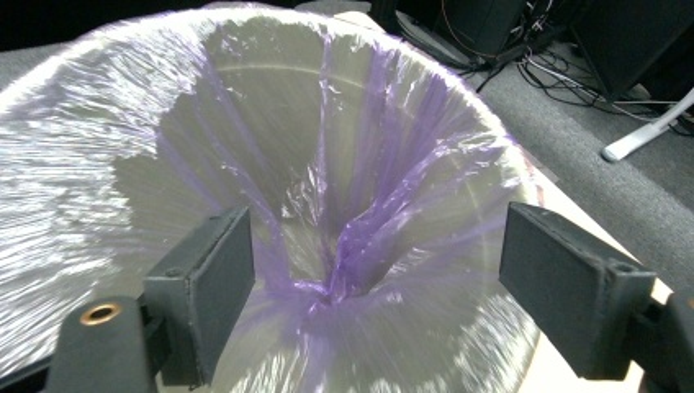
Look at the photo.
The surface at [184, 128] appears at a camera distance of 20.5 cm.
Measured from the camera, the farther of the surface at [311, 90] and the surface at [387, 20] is the surface at [387, 20].
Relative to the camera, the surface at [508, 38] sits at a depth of 149.0 cm.
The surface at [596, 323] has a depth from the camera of 6.6 cm.
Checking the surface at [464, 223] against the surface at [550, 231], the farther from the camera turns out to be the surface at [464, 223].
